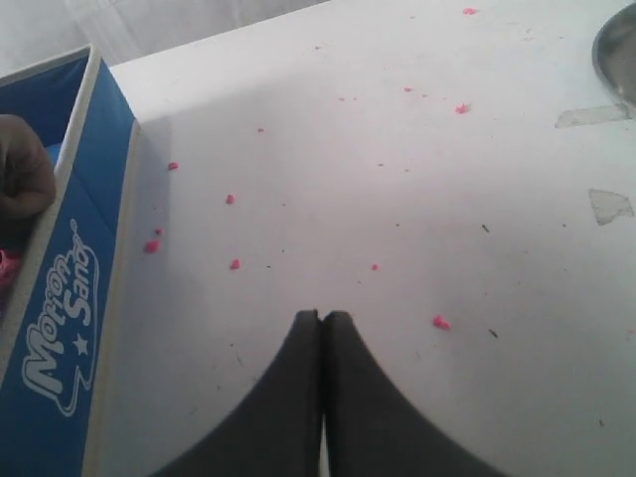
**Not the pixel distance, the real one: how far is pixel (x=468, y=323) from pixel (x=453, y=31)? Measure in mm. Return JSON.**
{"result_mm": 355}

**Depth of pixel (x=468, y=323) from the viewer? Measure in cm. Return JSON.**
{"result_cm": 26.1}

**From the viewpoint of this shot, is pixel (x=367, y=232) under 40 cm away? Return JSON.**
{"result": true}

